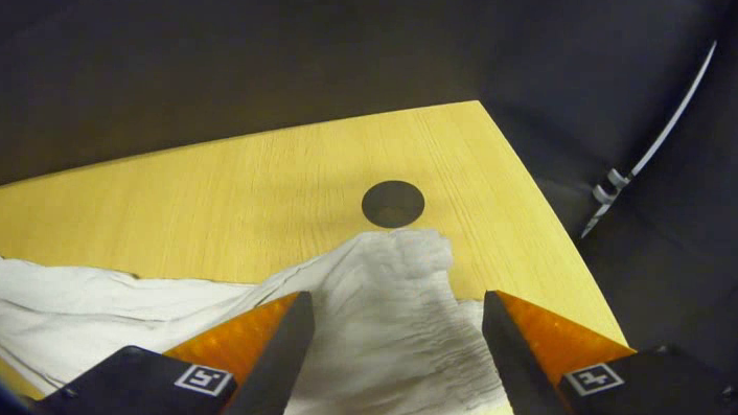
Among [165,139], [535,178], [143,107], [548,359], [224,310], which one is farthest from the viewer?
[535,178]

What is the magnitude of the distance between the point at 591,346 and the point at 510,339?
0.102 feet

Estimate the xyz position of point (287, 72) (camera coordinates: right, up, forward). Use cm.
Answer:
(-7.9, 14.0, 28.3)

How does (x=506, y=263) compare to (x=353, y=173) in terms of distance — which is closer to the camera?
(x=506, y=263)

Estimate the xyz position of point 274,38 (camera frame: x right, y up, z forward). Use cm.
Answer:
(-8.4, 15.8, 24.1)

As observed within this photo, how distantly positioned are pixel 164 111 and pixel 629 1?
510mm

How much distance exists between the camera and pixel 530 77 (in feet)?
1.067

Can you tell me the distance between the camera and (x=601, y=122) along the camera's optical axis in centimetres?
34.2

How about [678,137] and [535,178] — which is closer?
[678,137]

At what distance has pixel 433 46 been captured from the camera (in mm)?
278

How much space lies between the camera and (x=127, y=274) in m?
0.253

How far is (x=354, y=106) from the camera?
0.347 meters

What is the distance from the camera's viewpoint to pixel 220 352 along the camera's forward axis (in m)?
0.101

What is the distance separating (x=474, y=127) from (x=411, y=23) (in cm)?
16.4

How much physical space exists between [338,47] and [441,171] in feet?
0.553

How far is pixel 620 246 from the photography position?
40.5 centimetres

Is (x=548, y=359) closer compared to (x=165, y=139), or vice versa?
(x=548, y=359)

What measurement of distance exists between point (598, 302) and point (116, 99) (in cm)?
50.0

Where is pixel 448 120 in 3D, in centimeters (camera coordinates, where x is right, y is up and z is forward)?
(9.3, 11.4, 37.0)

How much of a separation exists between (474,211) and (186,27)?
0.311 m

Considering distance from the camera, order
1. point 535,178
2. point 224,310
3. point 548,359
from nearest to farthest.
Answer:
point 548,359 → point 224,310 → point 535,178

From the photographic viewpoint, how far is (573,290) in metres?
0.228

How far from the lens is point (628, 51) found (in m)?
0.244
